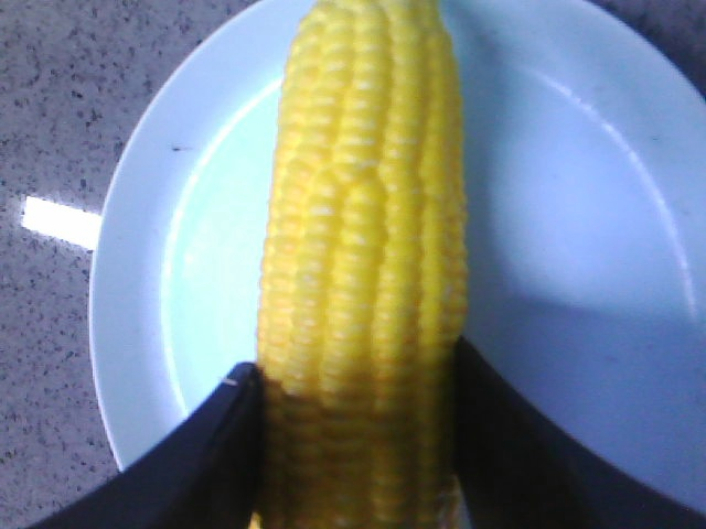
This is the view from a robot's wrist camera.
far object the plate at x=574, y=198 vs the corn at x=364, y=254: the plate
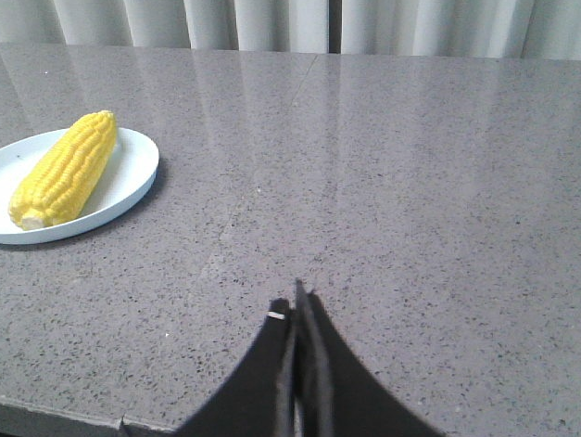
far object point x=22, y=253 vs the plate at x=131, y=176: the plate at x=131, y=176
